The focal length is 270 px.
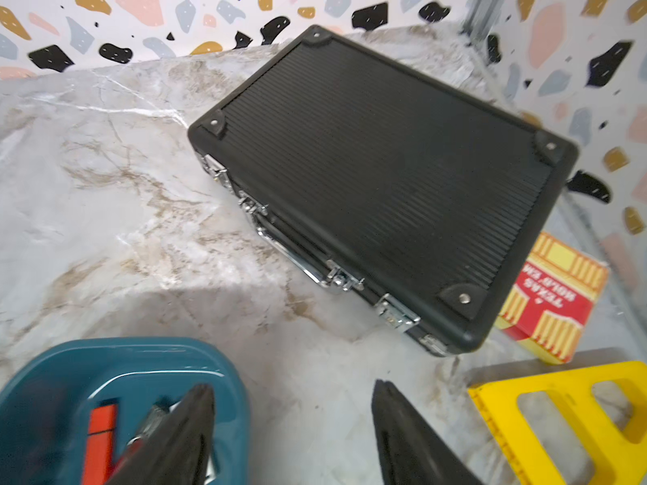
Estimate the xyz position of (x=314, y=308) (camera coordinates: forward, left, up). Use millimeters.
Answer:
(246, 9, -56)

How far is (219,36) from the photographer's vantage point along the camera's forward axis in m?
0.402

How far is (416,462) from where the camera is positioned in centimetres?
6.8

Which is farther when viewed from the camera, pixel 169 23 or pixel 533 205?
pixel 169 23

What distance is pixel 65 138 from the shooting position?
317mm

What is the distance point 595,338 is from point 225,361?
0.295 m

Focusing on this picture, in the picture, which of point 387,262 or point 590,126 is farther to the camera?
point 590,126

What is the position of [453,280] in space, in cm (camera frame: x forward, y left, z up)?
(19.8, -8.8, -2.4)

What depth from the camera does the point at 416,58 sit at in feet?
1.313

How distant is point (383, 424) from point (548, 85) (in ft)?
1.490

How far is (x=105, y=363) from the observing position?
203mm

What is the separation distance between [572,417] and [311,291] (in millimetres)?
207

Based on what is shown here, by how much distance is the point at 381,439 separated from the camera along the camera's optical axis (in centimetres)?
9.1

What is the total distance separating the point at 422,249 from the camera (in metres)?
0.206

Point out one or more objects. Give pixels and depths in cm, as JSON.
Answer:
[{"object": "black case", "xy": [396, 168], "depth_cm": 23.5}, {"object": "red drive", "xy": [101, 437], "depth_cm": 18.8}, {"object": "yellow triangle", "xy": [584, 411], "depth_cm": 21.3}]

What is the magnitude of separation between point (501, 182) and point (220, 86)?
1.147 feet

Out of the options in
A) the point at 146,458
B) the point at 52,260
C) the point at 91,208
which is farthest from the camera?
the point at 91,208

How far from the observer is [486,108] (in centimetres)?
26.5
